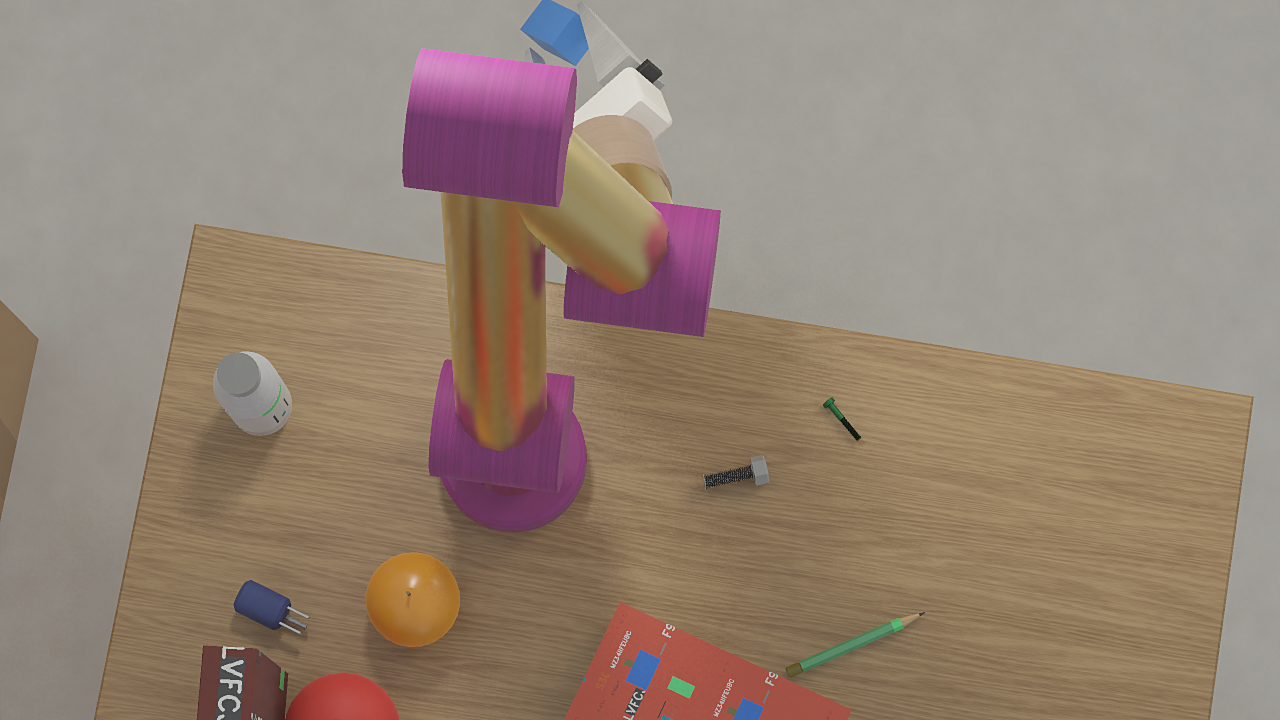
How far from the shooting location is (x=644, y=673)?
2303 mm

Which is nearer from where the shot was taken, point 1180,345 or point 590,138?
point 590,138

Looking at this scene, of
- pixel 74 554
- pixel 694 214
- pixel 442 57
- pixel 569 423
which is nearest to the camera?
pixel 442 57

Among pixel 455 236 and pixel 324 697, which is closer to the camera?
pixel 455 236

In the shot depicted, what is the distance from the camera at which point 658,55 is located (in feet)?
10.332

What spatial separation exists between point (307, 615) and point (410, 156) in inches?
23.97

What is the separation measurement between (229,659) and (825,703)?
17.12 inches

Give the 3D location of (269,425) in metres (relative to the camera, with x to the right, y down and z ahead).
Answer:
(-0.273, 0.048, 2.347)

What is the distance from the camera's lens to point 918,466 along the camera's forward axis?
236.3 centimetres

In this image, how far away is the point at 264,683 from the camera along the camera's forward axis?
7.276 feet

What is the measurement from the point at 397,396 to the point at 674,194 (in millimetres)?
794

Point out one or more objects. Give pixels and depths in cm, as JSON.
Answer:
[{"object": "block", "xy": [557, 31], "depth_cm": 224.3}, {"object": "charger", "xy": [266, 607], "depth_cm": 232.5}]

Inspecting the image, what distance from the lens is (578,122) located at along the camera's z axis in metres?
2.148

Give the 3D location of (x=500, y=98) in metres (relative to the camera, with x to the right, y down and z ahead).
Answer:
(-0.080, -0.150, 1.827)

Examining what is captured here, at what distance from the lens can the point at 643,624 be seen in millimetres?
2310

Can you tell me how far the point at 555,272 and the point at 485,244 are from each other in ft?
3.874

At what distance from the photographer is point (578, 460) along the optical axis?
2.333 m

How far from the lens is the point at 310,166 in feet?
10.278
